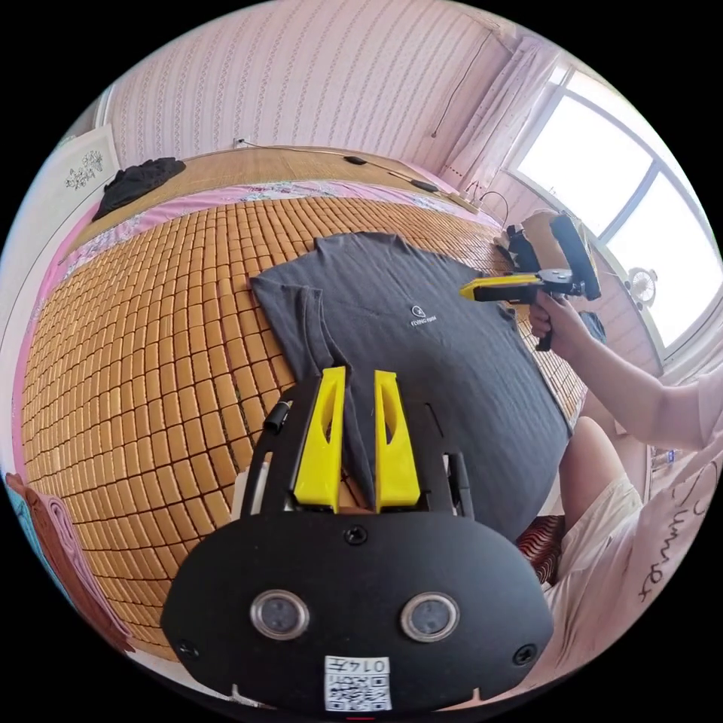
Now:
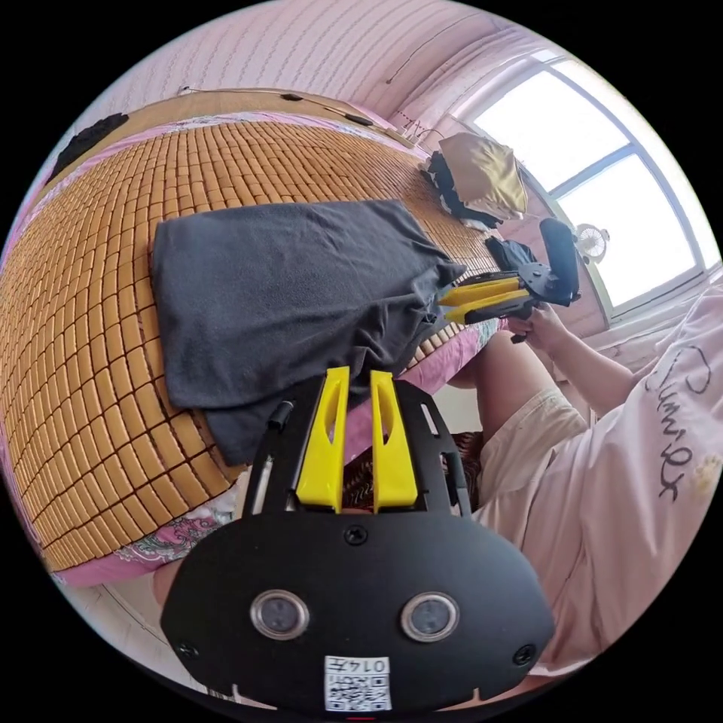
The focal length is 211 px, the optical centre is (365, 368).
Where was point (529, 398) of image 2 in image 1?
[603, 489]
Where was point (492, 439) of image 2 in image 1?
[573, 528]
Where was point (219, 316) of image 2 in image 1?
hidden
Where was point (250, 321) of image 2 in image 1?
hidden
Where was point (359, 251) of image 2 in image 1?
[495, 387]
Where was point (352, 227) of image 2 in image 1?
[484, 356]
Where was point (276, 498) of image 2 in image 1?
on the gripper
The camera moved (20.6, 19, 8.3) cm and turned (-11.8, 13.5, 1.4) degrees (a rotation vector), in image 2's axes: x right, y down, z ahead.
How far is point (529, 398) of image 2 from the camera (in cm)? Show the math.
Same point in image 1: (603, 489)
Lens distortion: too large to triangulate
Estimated depth ≈ 45.2 cm
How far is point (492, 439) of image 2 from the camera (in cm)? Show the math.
Same point in image 1: (573, 528)
Lens distortion: too large to triangulate
Estimated depth ≈ 44.8 cm
